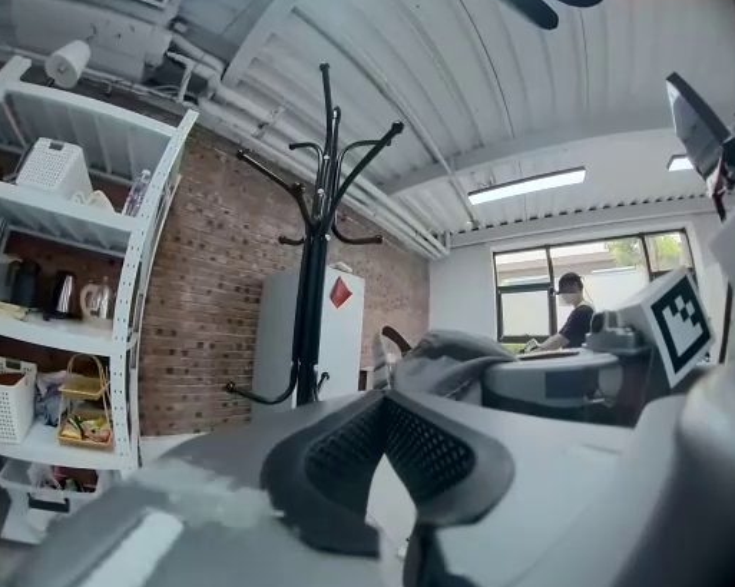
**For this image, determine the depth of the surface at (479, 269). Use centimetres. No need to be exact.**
331cm

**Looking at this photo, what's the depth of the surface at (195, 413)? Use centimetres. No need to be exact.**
104cm

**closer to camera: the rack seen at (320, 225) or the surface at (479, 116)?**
the rack seen at (320, 225)

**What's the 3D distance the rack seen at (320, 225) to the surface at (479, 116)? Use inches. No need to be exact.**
73in

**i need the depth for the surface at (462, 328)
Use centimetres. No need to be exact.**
338cm

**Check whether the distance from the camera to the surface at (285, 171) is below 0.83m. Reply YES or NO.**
NO

